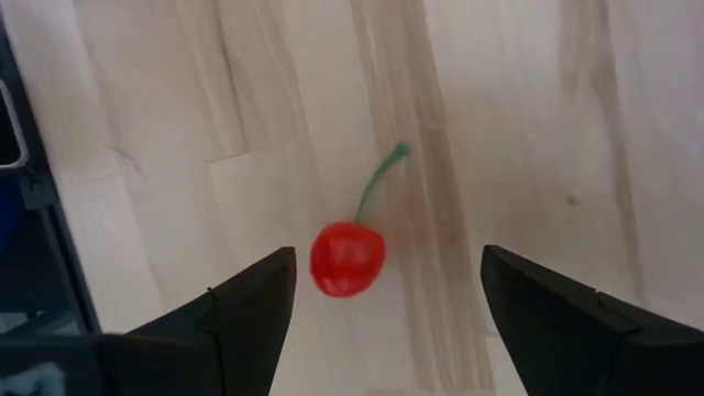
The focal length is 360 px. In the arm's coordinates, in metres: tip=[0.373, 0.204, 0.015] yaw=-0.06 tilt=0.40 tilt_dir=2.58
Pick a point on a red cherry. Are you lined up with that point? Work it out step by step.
Red cherry: pixel (349, 259)
Going straight down, the gripper lands at: (400, 245)
Offset right in the picture ≈ -0.011 m
Offset up in the picture ≈ 0.000 m
Picture right, in the arm's axes = (cos(yaw), sin(yaw)) = (cos(-0.06), sin(-0.06)) = (0.998, -0.060)
Picture up, in the arm's axes = (-sin(yaw), cos(yaw)) = (0.060, 0.998)
Move = offset right · picture right + offset up · picture up = -0.011 · (0.998, -0.060) + 0.000 · (0.060, 0.998) = (-0.011, 0.001) m
New position = tip + move = (0.373, 0.204) + (-0.011, 0.001) = (0.362, 0.205) m
Length of the move = √((-0.011)² + 0.001²) = 0.011 m
Lined up (within 0.02 m)? 0.011 < 0.02, so yes
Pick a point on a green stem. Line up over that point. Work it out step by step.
Green stem: pixel (400, 150)
Going straight down, the gripper lands at: (400, 245)
Offset right in the picture ≈ 0.000 m
Offset up in the picture ≈ 0.033 m
Picture right, in the arm's axes = (cos(yaw), sin(yaw)) = (cos(-0.06), sin(-0.06)) = (0.998, -0.060)
Picture up, in the arm's axes = (-sin(yaw), cos(yaw)) = (0.060, 0.998)
Move = offset right · picture right + offset up · picture up = 0.000 · (0.998, -0.060) + 0.033 · (0.060, 0.998) = (0.002, 0.033) m
New position = tip + move = (0.373, 0.204) + (0.002, 0.033) = (0.375, 0.237) m
Length of the move = √(0.002² + 0.033²) = 0.033 m
Lined up already (within 0.02 m)? 0.033 ≥ 0.02, so no
